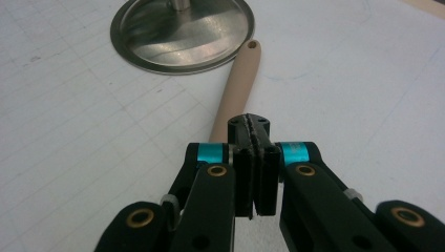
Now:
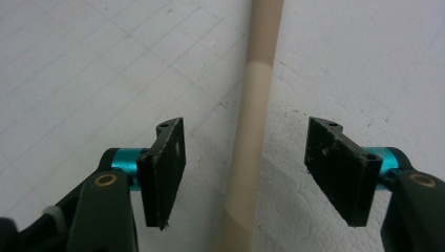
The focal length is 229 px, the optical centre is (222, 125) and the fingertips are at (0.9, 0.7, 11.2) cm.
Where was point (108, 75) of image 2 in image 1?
[100, 141]
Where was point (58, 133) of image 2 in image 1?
[50, 189]
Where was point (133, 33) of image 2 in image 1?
[127, 107]
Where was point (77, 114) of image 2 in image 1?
[69, 174]
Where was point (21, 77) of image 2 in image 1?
[33, 136]
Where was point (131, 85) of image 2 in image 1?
[117, 153]
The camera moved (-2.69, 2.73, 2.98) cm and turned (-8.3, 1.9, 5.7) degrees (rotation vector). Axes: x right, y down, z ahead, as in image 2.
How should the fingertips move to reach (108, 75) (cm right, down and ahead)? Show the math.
Match in image 1: (100, 141)
Lens distortion: small
With the camera's turn undone = (100, 141) rotated by (8.3, -1.9, -5.7) degrees = (91, 120)
Shift in y = 120 - 75 = 45 px
Pixels from centre = 120 - 125 = -5 px
Depth = (focal length × move down - pixels from centre × move ahead) / shift = (229 × 2.73 - (-5) × 2.98) / 45 = (625.17 - (-14.9)) / 45 = 640.07 / 45 = 14.2 cm
Right of the camera = (x - centre x) × depth / focal length = (108 - 222) × 14.2 / 229 = -7.1 cm
Down from the camera = (y - centre y) × depth / focal length = (75 - 125) × 14.2 / 229 = -3.1 cm
From the fingertips = (right, down, depth) - fingertips = (-7.1, -3.1, 14.2) - (0.9, 0.7, 11.2) = (-8.0, -3.8, 3.0) cm
Would the fingertips close on that exact spot? no
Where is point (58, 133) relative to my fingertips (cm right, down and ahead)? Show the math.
Match in image 1: (50, 189)
Lens distortion: small
With the camera's turn undone = (50, 189) rotated by (8.3, -1.9, -5.7) degrees = (50, 172)
Shift in y = 172 - 133 = 39 px
Pixels from centre = 172 - 125 = 47 px
Depth = (focal length × move down - pixels from centre × move ahead) / shift = (229 × 2.73 - 47 × 2.98) / 39 = (625.17 - 140.06) / 39 = 485.11 / 39 = 12.4 cm
Right of the camera = (x - centre x) × depth / focal length = (58 - 222) × 12.4 / 229 = -8.9 cm
Down from the camera = (y - centre y) × depth / focal length = (133 - 125) × 12.4 / 229 = 0.4 cm
From the fingertips = (right, down, depth) - fingertips = (-8.9, 0.4, 12.4) - (0.9, 0.7, 11.2) = (-9.8, -0.3, 1.2) cm
Would the fingertips close on that exact spot? no
